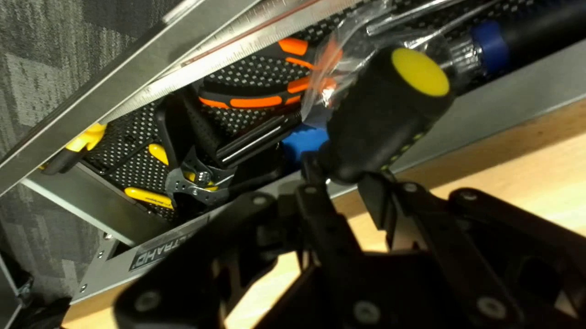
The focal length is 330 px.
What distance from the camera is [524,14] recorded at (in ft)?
0.748

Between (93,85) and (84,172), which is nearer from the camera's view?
(93,85)

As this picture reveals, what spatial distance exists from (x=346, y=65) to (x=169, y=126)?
0.485 ft

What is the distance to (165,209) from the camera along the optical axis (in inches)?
14.66

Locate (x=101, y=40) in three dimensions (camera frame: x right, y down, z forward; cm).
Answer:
(-64.7, -40.1, 111.1)

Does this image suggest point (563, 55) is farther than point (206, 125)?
No

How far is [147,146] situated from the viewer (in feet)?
1.055

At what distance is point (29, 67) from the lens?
118.8 centimetres

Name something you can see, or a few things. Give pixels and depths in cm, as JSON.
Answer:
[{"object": "ruler", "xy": [237, 50], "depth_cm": 23.3}]

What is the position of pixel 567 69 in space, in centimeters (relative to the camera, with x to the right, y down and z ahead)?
(14.7, -4.9, 18.1)

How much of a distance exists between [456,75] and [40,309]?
2.679 m

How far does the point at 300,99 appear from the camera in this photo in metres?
0.270

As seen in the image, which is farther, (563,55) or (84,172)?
(84,172)

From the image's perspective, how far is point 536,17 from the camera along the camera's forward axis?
224 millimetres

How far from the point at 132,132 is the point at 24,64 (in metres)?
1.226

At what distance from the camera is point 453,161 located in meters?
0.181

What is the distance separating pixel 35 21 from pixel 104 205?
3.591ft

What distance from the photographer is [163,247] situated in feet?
1.018
